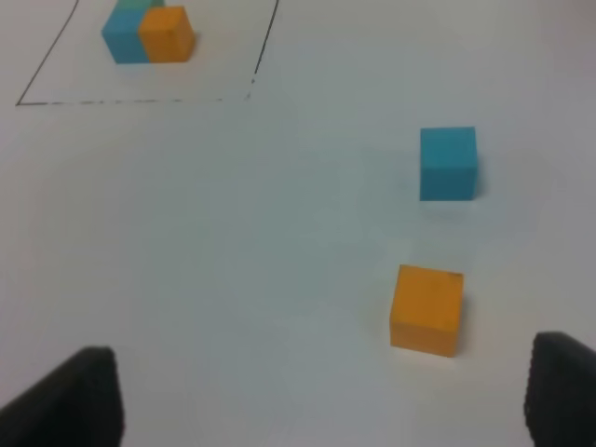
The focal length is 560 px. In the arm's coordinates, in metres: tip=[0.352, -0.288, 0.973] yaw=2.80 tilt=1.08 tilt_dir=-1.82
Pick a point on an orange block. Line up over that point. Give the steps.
Orange block: at (427, 310)
Where the gripper would land: below the image
Offset right in the image ≈ 0.045 m
Offset up in the image ≈ 0.125 m
Image right, in the arm's axes = (cos(yaw), sin(yaw)) = (cos(2.80), sin(2.80)) = (-0.942, 0.335)
Image up, in the arm's axes = (-sin(yaw), cos(yaw)) = (-0.335, -0.942)
Move = offset right × image right + offset up × image up = 0.045 × (-0.942, 0.335) + 0.125 × (-0.335, -0.942) = (-0.084, -0.103) m
Goal = tip + move = (0.352, -0.288) + (-0.084, -0.103) = (0.268, -0.391) m
Length of the move = √((-0.084)² + (-0.103)²) = 0.133 m
Lined up before the move (within 0.02 m)? 0.133 ≥ 0.02, so no
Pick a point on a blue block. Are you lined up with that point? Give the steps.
Blue block: at (447, 163)
Where the gripper would land: below the image
Offset right in the image ≈ 0.076 m
Offset up in the image ≈ 0.241 m
Image right, in the arm's axes = (cos(yaw), sin(yaw)) = (cos(2.80), sin(2.80)) = (-0.942, 0.335)
Image up, in the arm's axes = (-sin(yaw), cos(yaw)) = (-0.335, -0.942)
Move = offset right × image right + offset up × image up = 0.076 × (-0.942, 0.335) + 0.241 × (-0.335, -0.942) = (-0.152, -0.202) m
Goal = tip + move = (0.352, -0.288) + (-0.152, -0.202) = (0.200, -0.490) m
Length of the move = √((-0.152)² + (-0.202)²) = 0.253 m
Lined up (within 0.02 m)? 0.253 ≥ 0.02, so no
